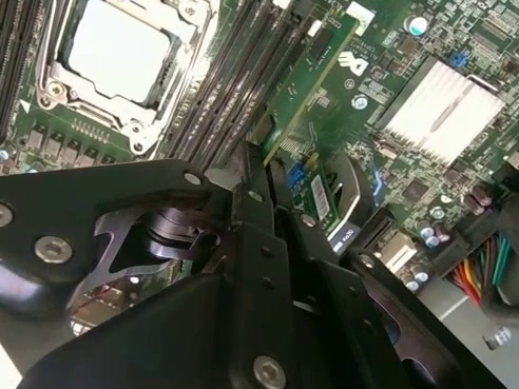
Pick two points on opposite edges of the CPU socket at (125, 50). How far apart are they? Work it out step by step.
Real size: about 7.8 cm
Edge pixels: (45, 25), (196, 73)
Size in pixels = sqrt((196 - 45)^2 + (73 - 25)^2) = 158 px
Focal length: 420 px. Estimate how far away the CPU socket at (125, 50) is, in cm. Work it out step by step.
Distance from the camera = focal length * real size / size in pixels = 420 * 7.8 / 158 = 20.7 cm
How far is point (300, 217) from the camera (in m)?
0.135
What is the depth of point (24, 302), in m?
0.070
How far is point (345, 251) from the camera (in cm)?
12.5
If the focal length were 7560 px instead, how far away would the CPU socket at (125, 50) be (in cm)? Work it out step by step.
Distance from the camera = focal length * real size / size in pixels = 7560 * 7.8 / 158 = 373.2 cm
